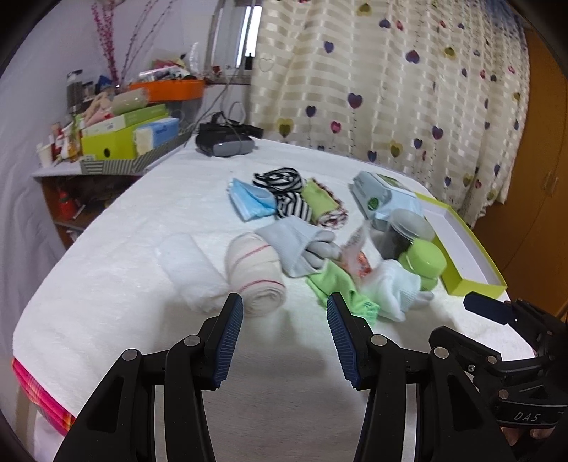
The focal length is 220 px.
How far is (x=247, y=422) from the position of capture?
0.115m

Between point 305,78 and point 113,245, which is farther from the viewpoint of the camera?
point 305,78

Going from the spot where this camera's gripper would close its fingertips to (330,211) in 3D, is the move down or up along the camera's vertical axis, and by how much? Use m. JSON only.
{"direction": "up", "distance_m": 0.076}

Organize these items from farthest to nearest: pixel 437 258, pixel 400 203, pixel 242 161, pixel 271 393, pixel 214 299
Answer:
pixel 242 161, pixel 400 203, pixel 437 258, pixel 214 299, pixel 271 393

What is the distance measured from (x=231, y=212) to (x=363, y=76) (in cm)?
74.1

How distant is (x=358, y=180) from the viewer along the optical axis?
1.341 feet

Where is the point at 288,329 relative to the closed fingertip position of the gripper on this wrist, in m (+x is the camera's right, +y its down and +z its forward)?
(0.004, 0.043, 0.053)

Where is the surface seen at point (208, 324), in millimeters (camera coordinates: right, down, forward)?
(-34, 38, 91)

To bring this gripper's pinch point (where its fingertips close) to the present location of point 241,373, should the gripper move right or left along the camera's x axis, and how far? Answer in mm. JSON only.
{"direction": "left", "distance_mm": 32}

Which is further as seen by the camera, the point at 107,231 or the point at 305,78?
the point at 305,78

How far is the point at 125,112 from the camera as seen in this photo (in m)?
0.444

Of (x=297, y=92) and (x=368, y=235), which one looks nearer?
(x=368, y=235)

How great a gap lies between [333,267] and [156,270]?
0.612 ft

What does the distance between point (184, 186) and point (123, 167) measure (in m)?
0.211

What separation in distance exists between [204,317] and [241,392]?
0.245 ft

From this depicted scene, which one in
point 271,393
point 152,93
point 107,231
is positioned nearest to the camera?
point 271,393

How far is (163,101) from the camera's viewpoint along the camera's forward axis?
1.853 ft

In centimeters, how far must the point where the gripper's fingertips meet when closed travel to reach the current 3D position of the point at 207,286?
7.8

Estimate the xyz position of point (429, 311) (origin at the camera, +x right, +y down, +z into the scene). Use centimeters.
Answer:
(18.1, 8.6, 21.7)

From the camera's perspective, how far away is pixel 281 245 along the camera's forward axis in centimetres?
22.4

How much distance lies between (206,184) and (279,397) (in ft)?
1.136

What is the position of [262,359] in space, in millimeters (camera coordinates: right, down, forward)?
(-17, 95, 158)

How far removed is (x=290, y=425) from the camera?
0.385 ft

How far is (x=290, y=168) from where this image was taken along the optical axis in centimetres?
32.2

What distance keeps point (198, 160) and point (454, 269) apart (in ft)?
1.771

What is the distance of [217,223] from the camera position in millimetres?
284

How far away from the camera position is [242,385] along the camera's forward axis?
0.138m
